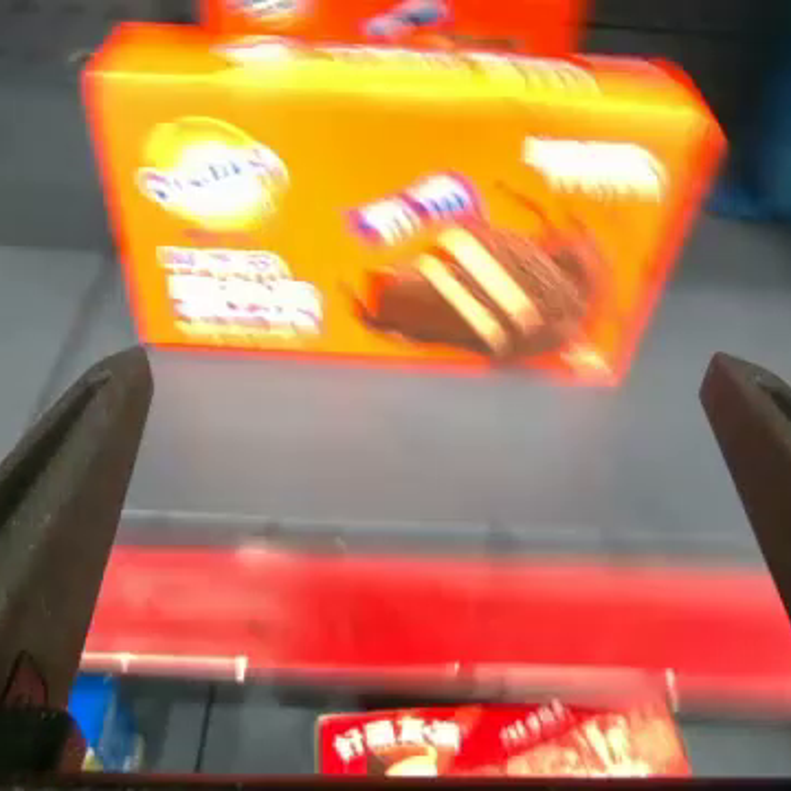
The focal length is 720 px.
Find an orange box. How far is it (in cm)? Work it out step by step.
Pixel: (392, 205)
Edge pixels: (385, 359), (408, 48)
Size in the image = sqrt((408 - 385)^2 + (359 - 48)^2) = 312 px
Physical size ≈ 9.9 cm
Depth = focal length * physical size / size in the image = 720 * 9.9 / 312 = 22.8 cm
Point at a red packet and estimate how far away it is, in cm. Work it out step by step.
Pixel: (508, 739)
Edge pixels: (320, 754), (679, 734)
Size in the image = sqrt((679 - 320)^2 + (754 - 734)^2) = 360 px
Physical size ≈ 23.8 cm
Depth = focal length * physical size / size in the image = 720 * 23.8 / 360 = 47.6 cm
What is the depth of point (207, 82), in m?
0.186
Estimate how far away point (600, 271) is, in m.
0.229
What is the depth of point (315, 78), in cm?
19.0
